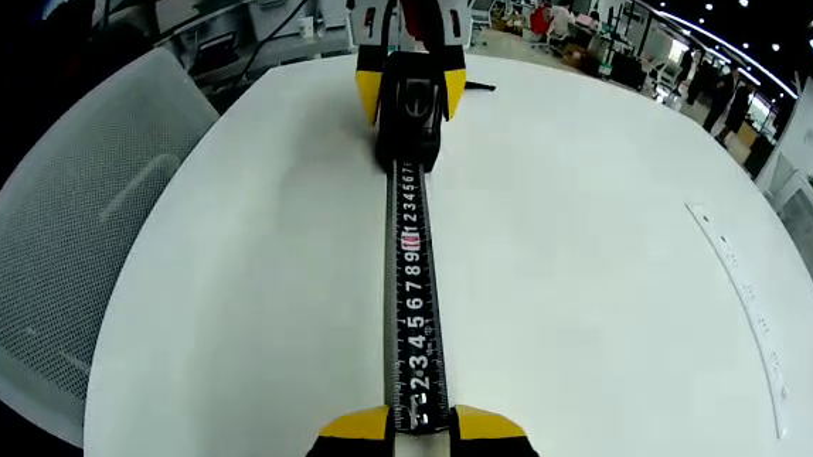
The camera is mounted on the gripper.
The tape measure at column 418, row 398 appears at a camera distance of 12 cm.
